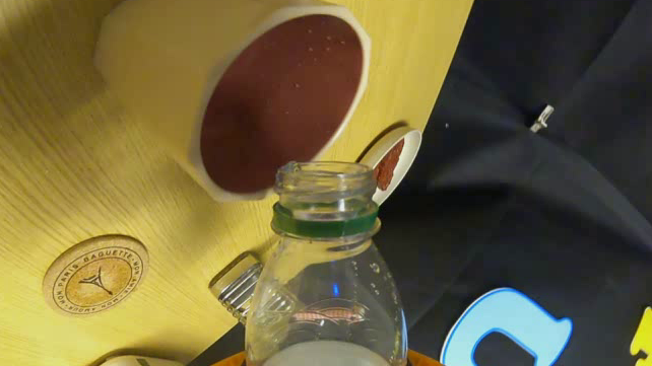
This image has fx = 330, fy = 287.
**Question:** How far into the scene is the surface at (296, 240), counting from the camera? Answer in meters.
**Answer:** around 0.098 m

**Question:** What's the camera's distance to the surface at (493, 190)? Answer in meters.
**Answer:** around 0.833 m

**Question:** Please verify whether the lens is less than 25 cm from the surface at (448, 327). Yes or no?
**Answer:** no

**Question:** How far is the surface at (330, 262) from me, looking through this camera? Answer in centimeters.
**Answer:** around 9.7 cm

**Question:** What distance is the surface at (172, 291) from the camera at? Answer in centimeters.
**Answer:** around 30.5 cm

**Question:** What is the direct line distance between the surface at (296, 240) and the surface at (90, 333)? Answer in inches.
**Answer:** around 10.7 in

